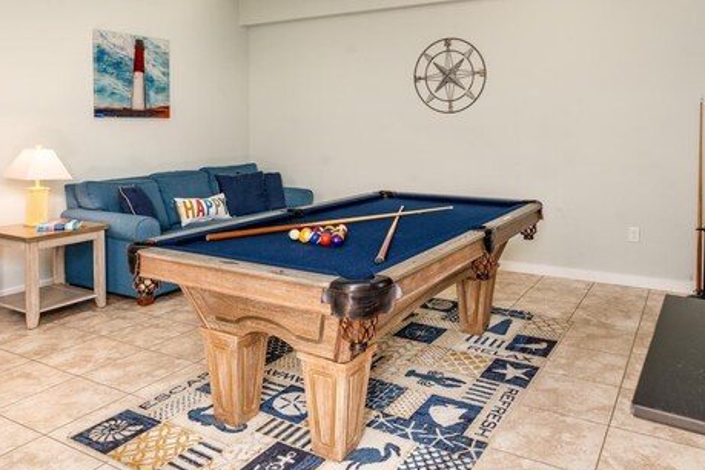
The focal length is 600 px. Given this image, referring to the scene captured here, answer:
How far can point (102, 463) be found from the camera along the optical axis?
2246 mm

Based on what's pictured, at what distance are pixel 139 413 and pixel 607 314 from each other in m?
3.17

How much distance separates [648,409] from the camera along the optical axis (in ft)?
3.39

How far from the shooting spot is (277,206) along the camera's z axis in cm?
586

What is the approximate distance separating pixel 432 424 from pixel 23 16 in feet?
13.3

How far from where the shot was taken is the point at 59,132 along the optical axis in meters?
4.66

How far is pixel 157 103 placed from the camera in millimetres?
5504

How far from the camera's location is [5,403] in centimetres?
275

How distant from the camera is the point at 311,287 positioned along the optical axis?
197cm

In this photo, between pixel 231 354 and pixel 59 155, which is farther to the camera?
pixel 59 155

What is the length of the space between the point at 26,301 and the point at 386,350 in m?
2.33

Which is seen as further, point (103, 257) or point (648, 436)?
point (103, 257)

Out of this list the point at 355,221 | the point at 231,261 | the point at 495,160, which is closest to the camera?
the point at 231,261

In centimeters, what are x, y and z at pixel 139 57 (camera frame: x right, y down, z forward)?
(-188, -156, 525)

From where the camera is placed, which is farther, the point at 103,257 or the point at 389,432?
the point at 103,257

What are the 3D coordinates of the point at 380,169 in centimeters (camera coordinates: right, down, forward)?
(27, -65, 606)

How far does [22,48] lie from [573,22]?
14.1 feet

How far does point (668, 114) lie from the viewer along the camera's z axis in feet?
15.7

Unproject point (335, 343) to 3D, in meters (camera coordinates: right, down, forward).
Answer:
(-0.06, 0.38, 2.14)

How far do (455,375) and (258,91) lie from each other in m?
4.52

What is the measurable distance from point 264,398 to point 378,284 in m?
1.23

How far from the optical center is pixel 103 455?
2.30 meters

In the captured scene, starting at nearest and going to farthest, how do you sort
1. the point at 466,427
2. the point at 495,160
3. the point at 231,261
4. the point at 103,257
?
1. the point at 231,261
2. the point at 466,427
3. the point at 103,257
4. the point at 495,160
